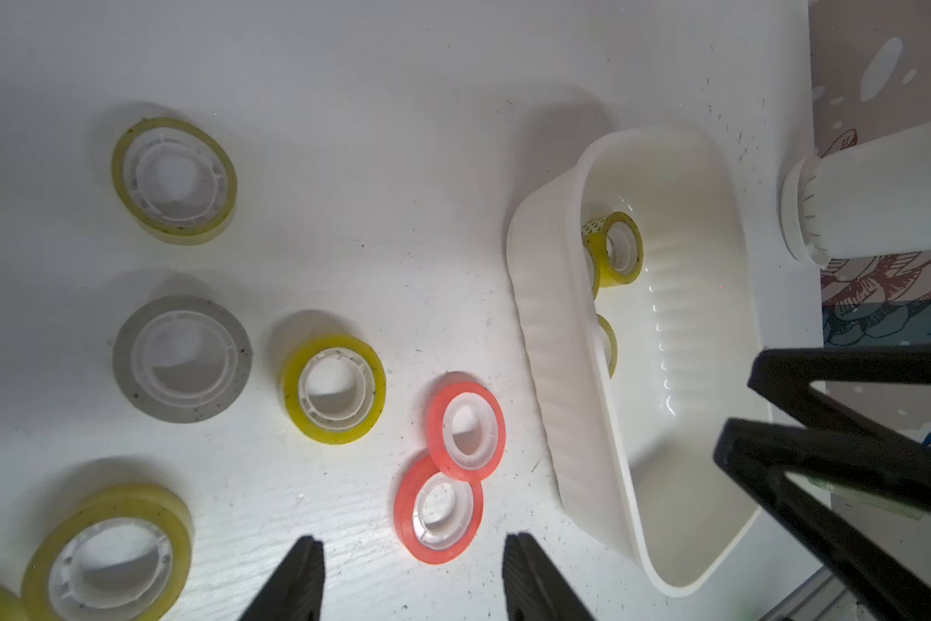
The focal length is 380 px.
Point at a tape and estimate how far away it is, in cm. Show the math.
Pixel: (93, 603)
Endpoints: (66, 519), (160, 618)
Size in pixels = √((160 - 66)² + (618 - 519)²) = 137 px
True size ≈ 4.8 cm
Depth = focal length × true size / size in pixels = 380 × 4.8 / 137 = 13.3 cm
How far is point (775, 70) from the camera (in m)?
0.44
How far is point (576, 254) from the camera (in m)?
0.18
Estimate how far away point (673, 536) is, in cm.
25.4
